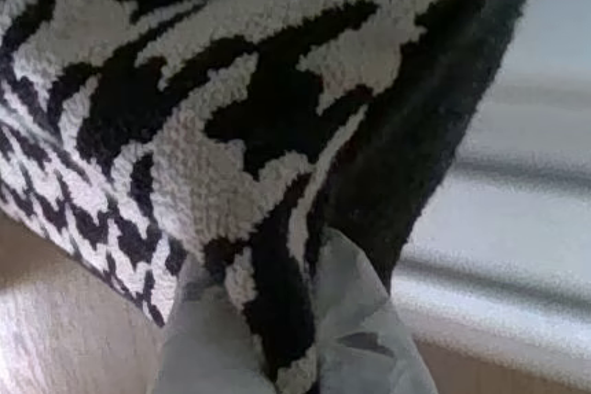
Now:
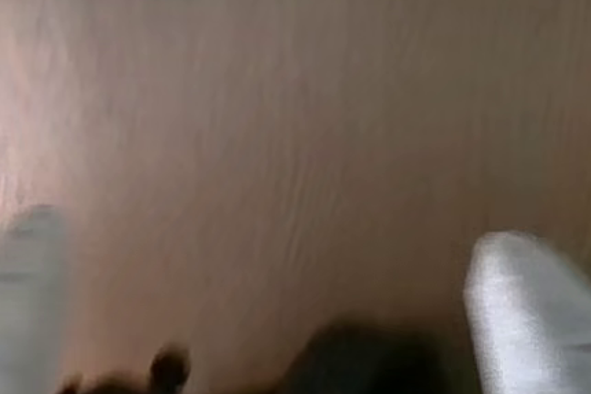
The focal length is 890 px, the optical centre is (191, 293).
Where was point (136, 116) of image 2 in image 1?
out of view
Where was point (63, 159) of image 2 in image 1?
out of view
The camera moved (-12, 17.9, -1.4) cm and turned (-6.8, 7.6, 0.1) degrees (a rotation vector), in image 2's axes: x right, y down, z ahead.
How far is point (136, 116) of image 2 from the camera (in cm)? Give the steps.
In image 1: out of view, so can't triangulate
Depth by eye ≈ 72.7 cm
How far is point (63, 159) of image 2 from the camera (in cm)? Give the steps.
In image 1: out of view, so can't triangulate
Depth by eye ≈ 81.5 cm
